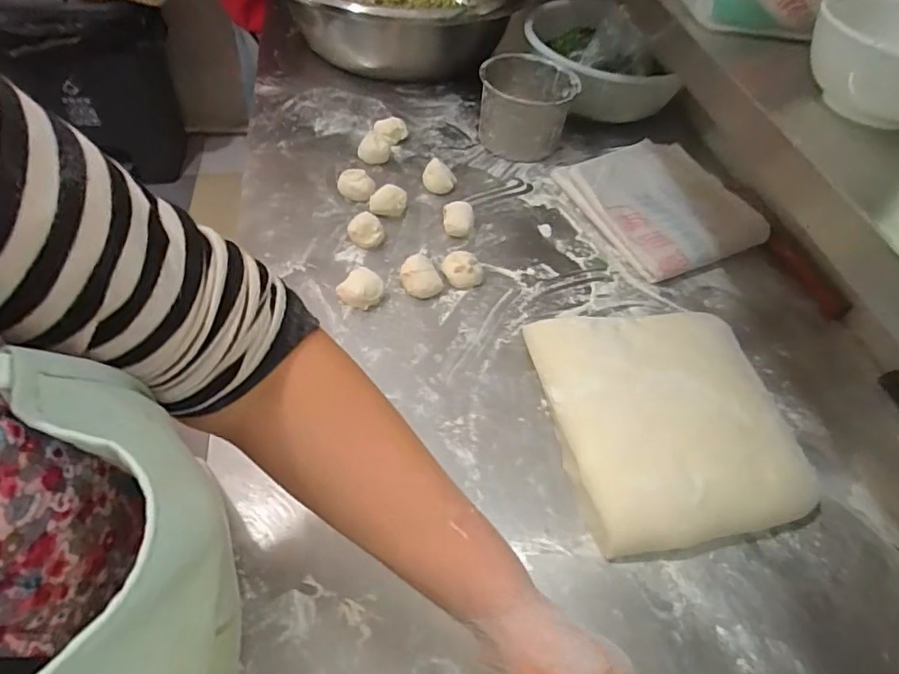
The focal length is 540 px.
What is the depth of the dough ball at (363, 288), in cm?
66.6
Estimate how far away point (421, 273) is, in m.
0.665
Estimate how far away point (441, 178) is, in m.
0.808
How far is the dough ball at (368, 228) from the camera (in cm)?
72.6
